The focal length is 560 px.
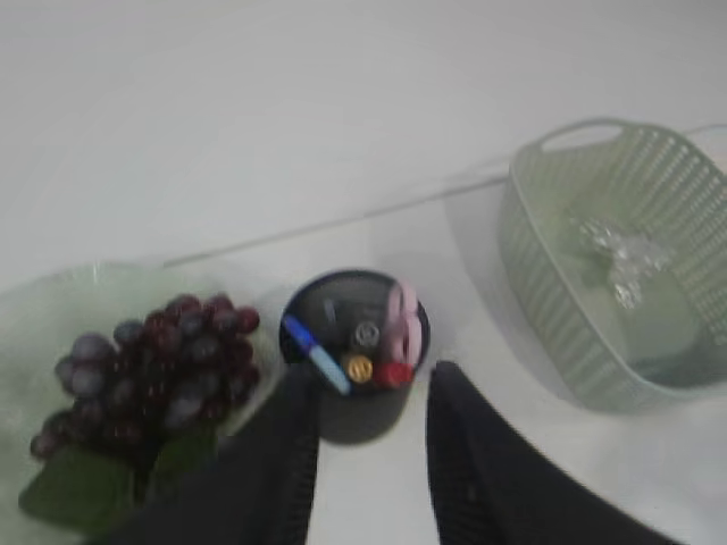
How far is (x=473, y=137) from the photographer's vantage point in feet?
1.785

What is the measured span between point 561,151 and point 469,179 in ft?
0.323

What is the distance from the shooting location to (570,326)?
351 mm

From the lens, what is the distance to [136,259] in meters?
0.443

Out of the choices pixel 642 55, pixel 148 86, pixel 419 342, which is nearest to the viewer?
pixel 419 342

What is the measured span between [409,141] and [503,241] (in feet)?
0.515

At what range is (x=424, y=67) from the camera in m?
0.602

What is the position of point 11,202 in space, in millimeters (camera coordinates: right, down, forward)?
(-291, -42, 466)

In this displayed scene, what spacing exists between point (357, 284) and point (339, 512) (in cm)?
14.3

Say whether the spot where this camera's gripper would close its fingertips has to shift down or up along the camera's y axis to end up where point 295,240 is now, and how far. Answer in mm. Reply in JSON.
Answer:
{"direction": "up", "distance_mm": 43}

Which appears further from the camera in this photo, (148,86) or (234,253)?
(148,86)

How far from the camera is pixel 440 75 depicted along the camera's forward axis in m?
0.596

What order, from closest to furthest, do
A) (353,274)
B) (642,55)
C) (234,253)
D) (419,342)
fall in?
(419,342), (353,274), (234,253), (642,55)

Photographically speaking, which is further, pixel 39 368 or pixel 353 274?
pixel 39 368

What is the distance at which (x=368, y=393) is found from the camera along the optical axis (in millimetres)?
285

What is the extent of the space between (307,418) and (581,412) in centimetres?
34.7

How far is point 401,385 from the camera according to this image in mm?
288

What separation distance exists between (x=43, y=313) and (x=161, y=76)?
0.294 meters

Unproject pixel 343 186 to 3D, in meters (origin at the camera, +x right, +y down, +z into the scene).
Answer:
(-0.018, -0.060, 0.499)

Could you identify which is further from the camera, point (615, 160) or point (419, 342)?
point (615, 160)

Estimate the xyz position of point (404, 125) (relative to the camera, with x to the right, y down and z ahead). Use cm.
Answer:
(4.0, -12.6, 54.9)

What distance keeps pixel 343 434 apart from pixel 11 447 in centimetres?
20.7

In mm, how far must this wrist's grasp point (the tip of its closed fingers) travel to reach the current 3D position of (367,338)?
165

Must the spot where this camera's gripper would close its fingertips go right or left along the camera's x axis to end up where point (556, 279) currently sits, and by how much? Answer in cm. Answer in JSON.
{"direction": "right", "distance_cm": 11.9}

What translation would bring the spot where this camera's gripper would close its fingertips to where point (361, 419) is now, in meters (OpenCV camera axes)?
(-0.004, 0.064, 0.203)

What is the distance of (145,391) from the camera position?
309 millimetres

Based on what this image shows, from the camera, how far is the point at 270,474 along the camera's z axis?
77mm
